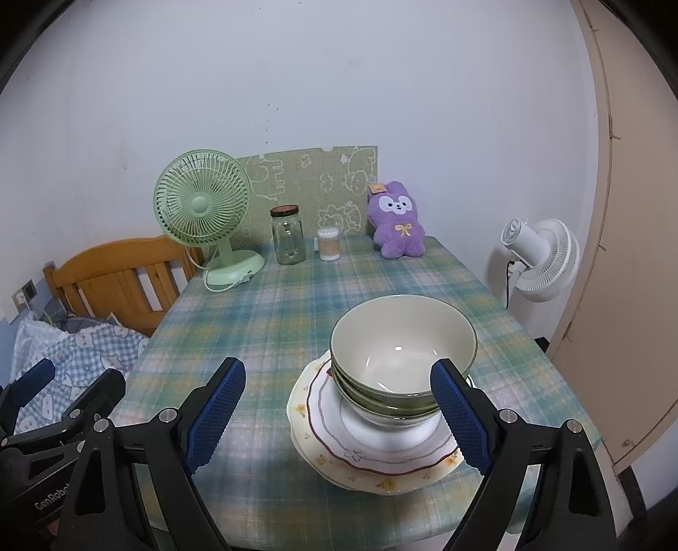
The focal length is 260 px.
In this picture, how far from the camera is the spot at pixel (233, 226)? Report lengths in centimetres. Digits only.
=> 52.2
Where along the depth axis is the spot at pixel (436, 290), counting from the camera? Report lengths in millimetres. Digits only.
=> 510
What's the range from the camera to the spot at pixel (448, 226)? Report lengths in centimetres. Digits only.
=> 77.9
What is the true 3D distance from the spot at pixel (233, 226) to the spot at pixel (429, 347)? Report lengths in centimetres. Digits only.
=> 46.7
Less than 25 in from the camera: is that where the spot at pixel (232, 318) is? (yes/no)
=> yes
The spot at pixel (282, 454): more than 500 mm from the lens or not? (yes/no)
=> no
